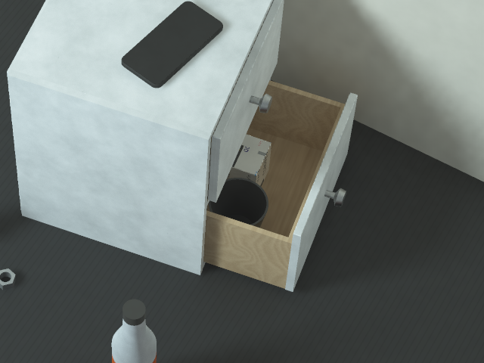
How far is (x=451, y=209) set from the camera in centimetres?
265.4

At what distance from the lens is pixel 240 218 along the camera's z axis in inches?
102.56

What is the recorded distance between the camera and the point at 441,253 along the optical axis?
2610 mm

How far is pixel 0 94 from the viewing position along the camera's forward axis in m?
2.729

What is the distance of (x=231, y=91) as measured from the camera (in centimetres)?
233.0

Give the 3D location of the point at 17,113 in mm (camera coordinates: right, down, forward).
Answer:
(-305, -92, 2387)

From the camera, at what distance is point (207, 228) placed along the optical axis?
2492 mm

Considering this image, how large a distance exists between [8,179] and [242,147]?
1.178ft

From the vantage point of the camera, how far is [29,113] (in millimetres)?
2377

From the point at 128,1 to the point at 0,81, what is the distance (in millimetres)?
420

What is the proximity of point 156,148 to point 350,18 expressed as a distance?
397 millimetres

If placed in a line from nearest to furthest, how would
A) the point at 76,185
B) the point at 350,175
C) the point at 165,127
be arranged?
the point at 165,127 < the point at 76,185 < the point at 350,175

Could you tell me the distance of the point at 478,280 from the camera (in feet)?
8.491

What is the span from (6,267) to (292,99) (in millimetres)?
488

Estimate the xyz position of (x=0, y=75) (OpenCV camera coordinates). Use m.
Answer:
(-0.379, -0.166, 2.749)

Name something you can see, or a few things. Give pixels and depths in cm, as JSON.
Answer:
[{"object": "nut", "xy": [9, 283], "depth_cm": 253.0}, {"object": "bottle", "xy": [134, 336], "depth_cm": 229.8}]

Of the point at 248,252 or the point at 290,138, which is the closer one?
the point at 248,252

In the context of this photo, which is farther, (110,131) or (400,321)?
(400,321)
